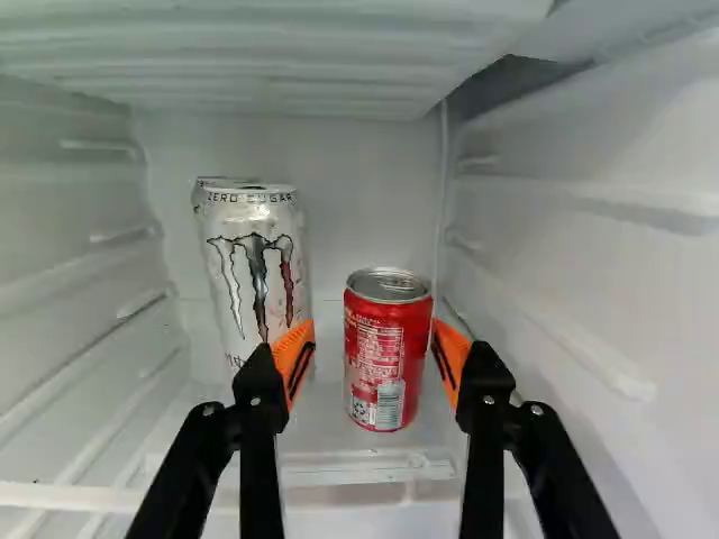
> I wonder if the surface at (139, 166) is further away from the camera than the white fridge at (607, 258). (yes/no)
yes
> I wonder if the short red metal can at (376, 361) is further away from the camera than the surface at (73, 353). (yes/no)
no
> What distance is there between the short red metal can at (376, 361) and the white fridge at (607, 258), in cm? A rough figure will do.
Roughly 14 cm in a straight line.
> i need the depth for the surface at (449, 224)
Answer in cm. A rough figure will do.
That's 35 cm.
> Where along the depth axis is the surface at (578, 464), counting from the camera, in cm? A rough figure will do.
That's 9 cm.
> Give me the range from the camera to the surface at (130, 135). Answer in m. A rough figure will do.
Depth: 0.29 m.
